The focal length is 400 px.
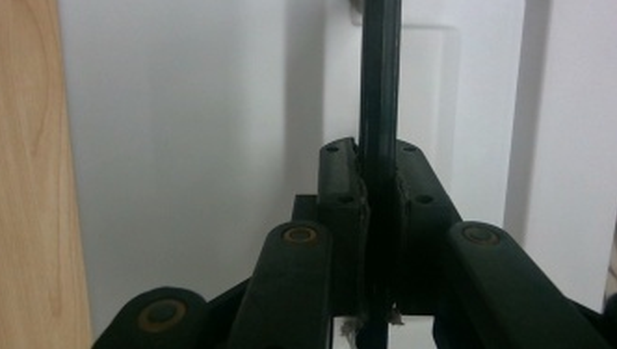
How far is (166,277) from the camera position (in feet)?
0.67

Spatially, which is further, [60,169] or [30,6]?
[60,169]

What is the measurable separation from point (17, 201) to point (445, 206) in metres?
0.30

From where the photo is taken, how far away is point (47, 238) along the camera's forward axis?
28.6 centimetres

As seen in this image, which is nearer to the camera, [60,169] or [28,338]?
[60,169]

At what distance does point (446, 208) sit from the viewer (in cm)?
7.8

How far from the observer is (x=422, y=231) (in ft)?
0.26

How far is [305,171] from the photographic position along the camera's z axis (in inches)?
7.59

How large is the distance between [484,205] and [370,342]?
13.1 cm

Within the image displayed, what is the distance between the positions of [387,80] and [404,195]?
24 mm

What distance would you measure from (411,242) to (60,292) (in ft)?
0.98

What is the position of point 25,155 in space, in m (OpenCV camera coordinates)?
(-0.185, -0.013, 0.272)

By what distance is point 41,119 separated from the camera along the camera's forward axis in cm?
26.6

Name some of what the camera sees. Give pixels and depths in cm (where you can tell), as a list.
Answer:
- thin black handle [378, 49]: 8.3 cm
- white lid [196, 77]

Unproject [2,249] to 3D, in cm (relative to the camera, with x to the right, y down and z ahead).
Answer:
(-20.9, 5.1, 28.7)

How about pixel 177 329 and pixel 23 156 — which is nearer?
pixel 177 329

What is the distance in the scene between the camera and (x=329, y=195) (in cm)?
8.4

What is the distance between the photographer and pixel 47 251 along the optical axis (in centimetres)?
28.8
